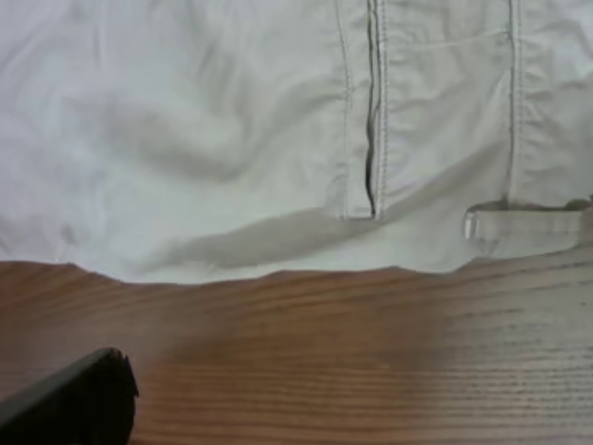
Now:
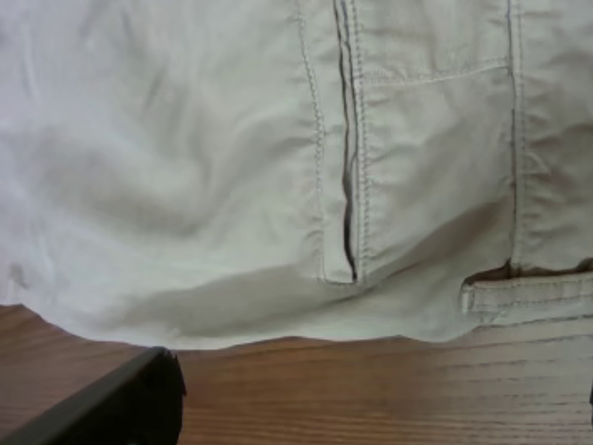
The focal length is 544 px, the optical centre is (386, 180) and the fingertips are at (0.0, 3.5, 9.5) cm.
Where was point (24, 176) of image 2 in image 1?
[88, 135]
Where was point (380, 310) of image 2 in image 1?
[394, 237]
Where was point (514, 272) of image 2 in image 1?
[510, 205]
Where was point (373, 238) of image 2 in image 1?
[390, 177]
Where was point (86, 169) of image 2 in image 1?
[144, 127]
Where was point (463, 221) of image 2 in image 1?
[468, 162]
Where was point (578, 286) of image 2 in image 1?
[566, 223]
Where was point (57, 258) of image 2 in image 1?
[110, 207]
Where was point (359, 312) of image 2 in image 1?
[377, 239]
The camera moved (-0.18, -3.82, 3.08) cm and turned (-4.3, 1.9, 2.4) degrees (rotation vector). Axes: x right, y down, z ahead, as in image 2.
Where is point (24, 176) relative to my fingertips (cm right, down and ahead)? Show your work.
Match in image 1: (88, 135)
Lens distortion: small
With the camera's turn undone = (88, 135) rotated by (4.3, -1.9, -2.4) degrees = (59, 106)
Shift in y = 106 - 176 = -70 px
Pixels from centre = 106 - 180 = -74 px
Depth = (focal length * move down - pixels from centre * move ahead) / shift = (544 * (-3.82) - (-74) * 3.08) / (-70) = (-2078.08 - (-227.92)) / (-70) = -1850.16 / (-70) = 26.4 cm
Right of the camera ~ -17.8 cm
Down from the camera ~ -0.2 cm
From the fingertips = (right, down, depth) - fingertips = (-17.8, -0.2, 26.4) - (0.0, 3.5, 9.5) = (-17.8, -3.7, 16.9) cm
Would the fingertips close on that exact spot? no
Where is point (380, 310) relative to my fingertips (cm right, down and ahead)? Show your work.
Match in image 1: (394, 237)
Lens distortion: small
With the camera's turn undone = (394, 237) rotated by (4.3, -1.9, -2.4) degrees = (377, 196)
Shift in y = 196 - 310 = -114 px
Pixels from centre = 196 - 180 = 16 px
Depth = (focal length * move down - pixels from centre * move ahead) / shift = (544 * (-3.82) - 16 * 3.08) / (-114) = (-2078.08 - 49.28) / (-114) = -2127.36 / (-114) = 18.7 cm
Right of the camera = (x - centre x) * depth / focal length = (380 - 386) * 18.7 / 544 = -0.2 cm
Down from the camera = (y - centre y) * depth / focal length = (310 - 180) * 18.7 / 544 = 4.5 cm
From the fingertips = (right, down, depth) - fingertips = (-0.2, 4.5, 18.7) - (0.0, 3.5, 9.5) = (-0.2, 1.0, 9.2) cm
Would the fingertips close on that exact spot? no
